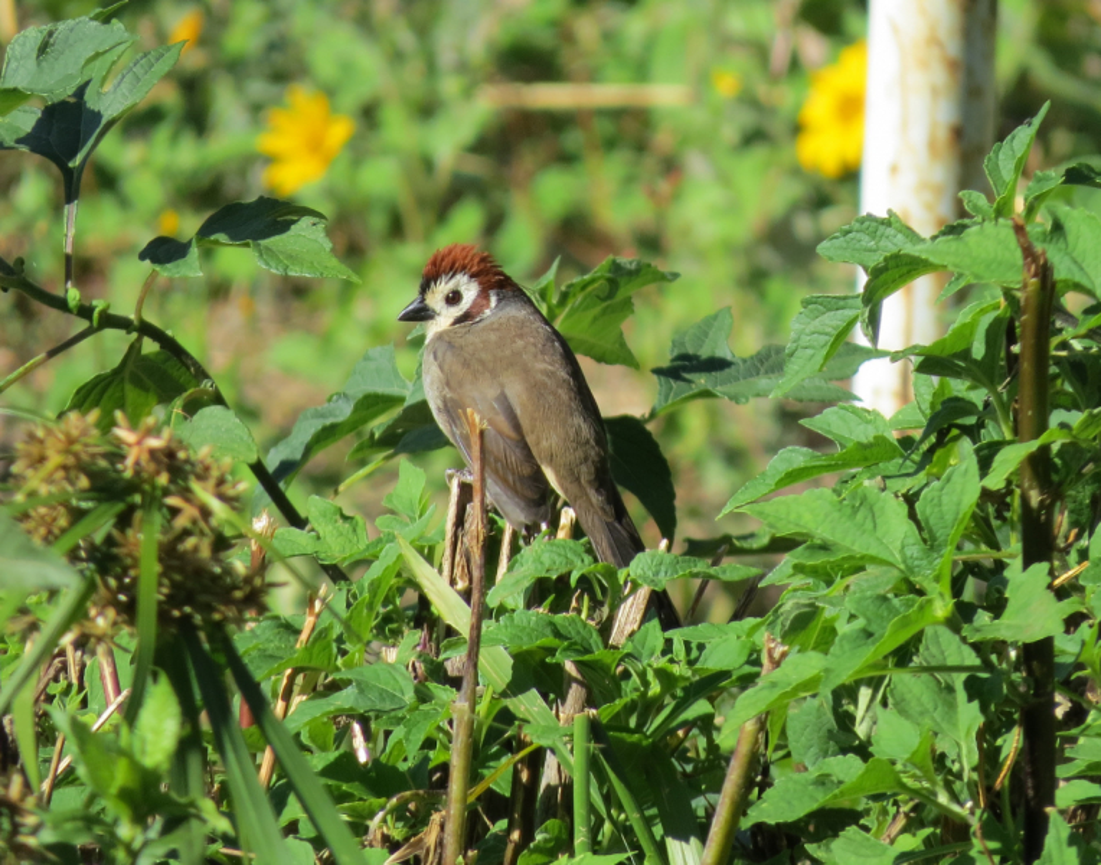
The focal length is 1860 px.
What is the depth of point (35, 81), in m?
0.79
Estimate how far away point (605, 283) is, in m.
0.96
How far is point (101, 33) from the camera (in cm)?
80.0
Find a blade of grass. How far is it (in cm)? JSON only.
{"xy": [235, 757], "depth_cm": 57.1}
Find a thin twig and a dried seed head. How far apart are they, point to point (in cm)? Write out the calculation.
Thin twig: at (469, 669), depth: about 66.1 cm
Dried seed head: at (136, 485), depth: about 57.9 cm
Difference across the image: about 12.1 cm
Depth difference = 66.1 - 57.9 = 8.2 cm
Distance = sqrt(difference across the image^2 + depth difference^2) = sqrt(12.1^2 + 8.2^2) = 14.6 cm
